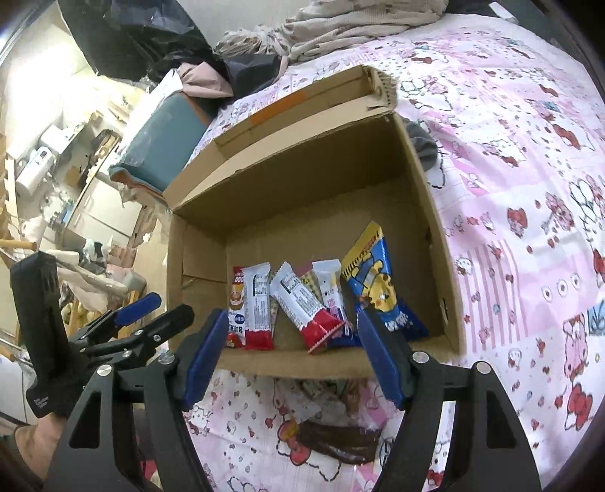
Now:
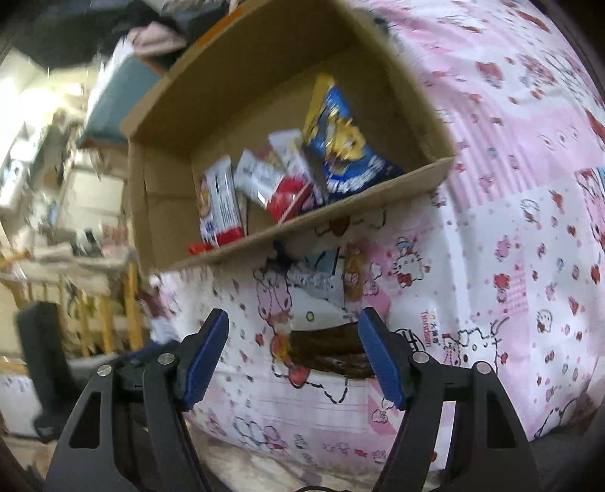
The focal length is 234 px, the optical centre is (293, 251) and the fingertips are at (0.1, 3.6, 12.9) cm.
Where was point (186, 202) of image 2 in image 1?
[217, 285]
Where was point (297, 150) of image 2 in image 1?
[336, 285]
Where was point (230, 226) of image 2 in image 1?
[261, 330]
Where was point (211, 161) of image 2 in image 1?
[250, 258]
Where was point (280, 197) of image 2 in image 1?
[315, 327]
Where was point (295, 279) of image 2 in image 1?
[308, 391]
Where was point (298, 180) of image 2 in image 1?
[333, 314]
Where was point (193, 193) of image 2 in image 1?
[225, 277]
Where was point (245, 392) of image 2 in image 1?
[246, 460]
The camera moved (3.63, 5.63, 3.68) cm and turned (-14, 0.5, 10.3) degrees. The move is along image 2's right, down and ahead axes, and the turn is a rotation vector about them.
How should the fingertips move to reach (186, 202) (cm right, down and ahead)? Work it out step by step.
Match in image 1: (217, 285)
Lens distortion: too large to triangulate
Depth ≈ 28.7 cm
Right of the camera ≈ -14.4 cm
Down from the camera ≈ -6.7 cm
From the fingertips = (right, down, depth) − fingertips = (-14.4, -6.7, 28.7) − (0.1, 3.6, 12.9) = (-14.5, -10.3, 15.8) cm
Between the fingers? no
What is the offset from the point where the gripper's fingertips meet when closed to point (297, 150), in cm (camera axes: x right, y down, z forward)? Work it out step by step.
Match in image 1: (336, 285)
Lens distortion: too large to triangulate
Depth ≈ 18.6 cm
Right of the camera ≈ 0.3 cm
Down from the camera ≈ -8.7 cm
From the fingertips = (right, down, depth) − fingertips = (0.3, -8.7, 18.6) − (0.1, 3.6, 12.9) = (0.2, -12.3, 5.7) cm
Between the fingers? no
